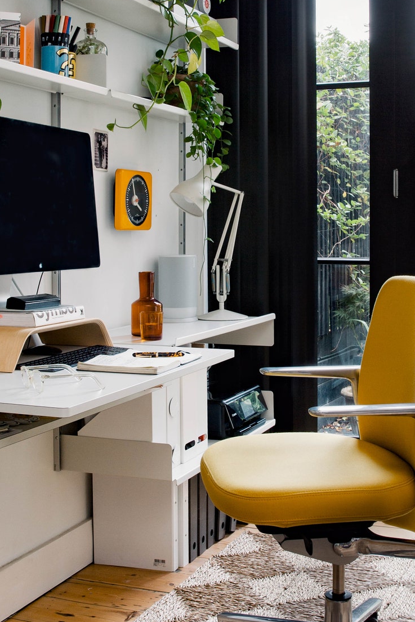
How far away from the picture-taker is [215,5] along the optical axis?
3677mm

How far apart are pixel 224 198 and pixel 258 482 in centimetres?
199

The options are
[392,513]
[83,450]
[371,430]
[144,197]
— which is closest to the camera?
[392,513]

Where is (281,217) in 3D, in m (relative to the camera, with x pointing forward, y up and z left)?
(3.66, 0.40, -0.32)

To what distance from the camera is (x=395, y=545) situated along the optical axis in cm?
190

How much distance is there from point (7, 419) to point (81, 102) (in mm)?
1201

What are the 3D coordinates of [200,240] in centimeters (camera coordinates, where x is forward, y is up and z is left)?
(378, 31, 3)

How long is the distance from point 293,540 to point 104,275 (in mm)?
1416

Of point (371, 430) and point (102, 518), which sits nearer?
point (371, 430)

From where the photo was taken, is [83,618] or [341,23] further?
[341,23]

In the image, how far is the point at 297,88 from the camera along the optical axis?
3596 mm

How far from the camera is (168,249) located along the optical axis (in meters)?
3.61

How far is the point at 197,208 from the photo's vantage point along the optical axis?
320 centimetres

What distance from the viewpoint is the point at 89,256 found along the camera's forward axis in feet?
9.12

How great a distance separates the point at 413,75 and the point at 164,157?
1088mm

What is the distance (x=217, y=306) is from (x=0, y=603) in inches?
64.2

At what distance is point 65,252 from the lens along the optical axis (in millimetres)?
2656

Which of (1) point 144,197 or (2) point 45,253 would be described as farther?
(1) point 144,197

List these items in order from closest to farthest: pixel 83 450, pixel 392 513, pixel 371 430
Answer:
1. pixel 392 513
2. pixel 371 430
3. pixel 83 450

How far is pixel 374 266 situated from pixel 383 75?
0.80 meters

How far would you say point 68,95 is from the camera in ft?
9.23

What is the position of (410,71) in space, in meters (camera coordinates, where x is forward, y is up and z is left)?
(3.53, 1.00, -0.84)

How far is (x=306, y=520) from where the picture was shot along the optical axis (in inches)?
73.3
